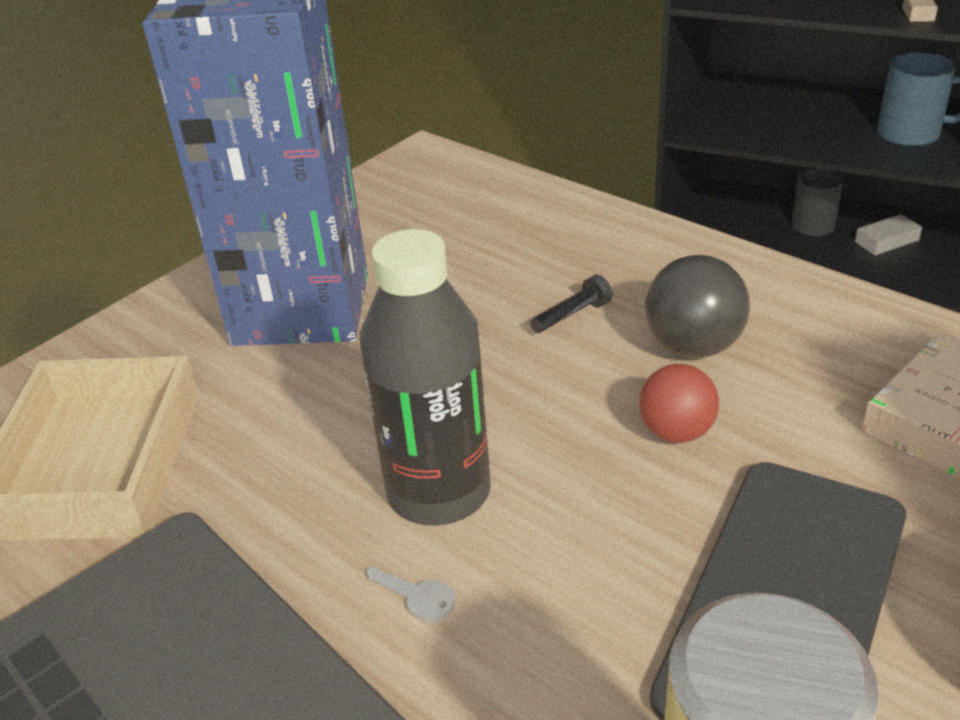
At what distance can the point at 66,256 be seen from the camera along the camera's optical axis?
2229mm

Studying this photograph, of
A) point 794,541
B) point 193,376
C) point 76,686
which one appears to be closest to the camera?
point 76,686

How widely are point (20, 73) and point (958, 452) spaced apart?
313.1 centimetres

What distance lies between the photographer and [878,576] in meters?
0.446

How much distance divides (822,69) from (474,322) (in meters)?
1.434

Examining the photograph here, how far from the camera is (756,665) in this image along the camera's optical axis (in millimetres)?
271

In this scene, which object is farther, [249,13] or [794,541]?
[249,13]

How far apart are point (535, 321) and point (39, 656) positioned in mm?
306

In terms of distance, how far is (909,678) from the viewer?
0.416m

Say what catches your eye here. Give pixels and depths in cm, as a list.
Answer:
- ball (679, 403): 50.3 cm
- bolt (586, 297): 61.2 cm

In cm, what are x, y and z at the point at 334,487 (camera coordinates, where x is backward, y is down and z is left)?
(-52.0, 6.4, 7.3)

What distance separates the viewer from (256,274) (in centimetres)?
58.4

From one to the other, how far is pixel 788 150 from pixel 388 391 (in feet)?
4.056

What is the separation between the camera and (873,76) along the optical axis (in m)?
1.665

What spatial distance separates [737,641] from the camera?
0.908ft

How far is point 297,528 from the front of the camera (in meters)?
0.500

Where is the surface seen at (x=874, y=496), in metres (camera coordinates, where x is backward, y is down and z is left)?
(-0.482, 0.063, -0.183)

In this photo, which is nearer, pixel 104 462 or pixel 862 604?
pixel 862 604
